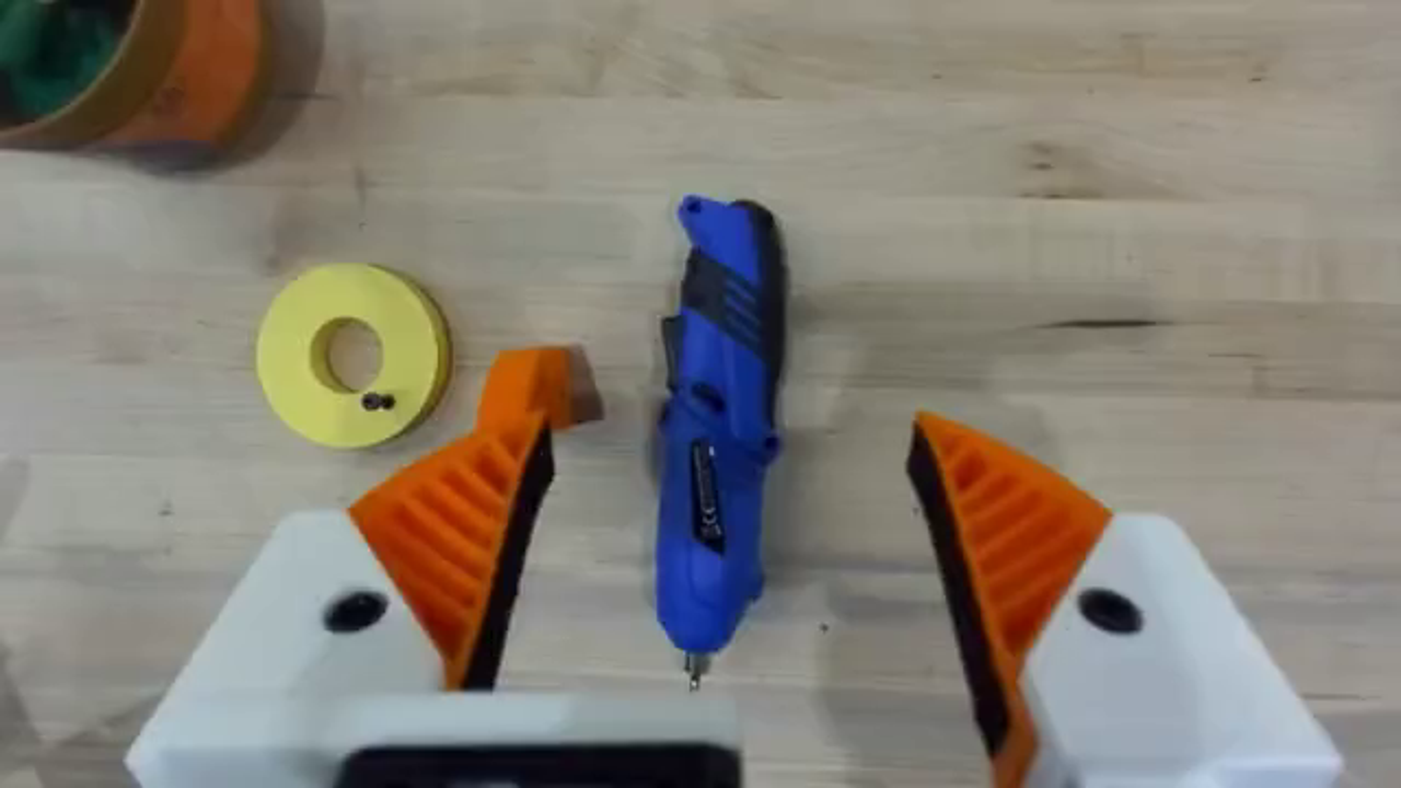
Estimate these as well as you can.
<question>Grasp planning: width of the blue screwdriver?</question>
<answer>~5.3 centimetres</answer>
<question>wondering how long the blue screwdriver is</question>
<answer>~19.8 centimetres</answer>
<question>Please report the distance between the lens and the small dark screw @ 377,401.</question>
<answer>~36.8 centimetres</answer>
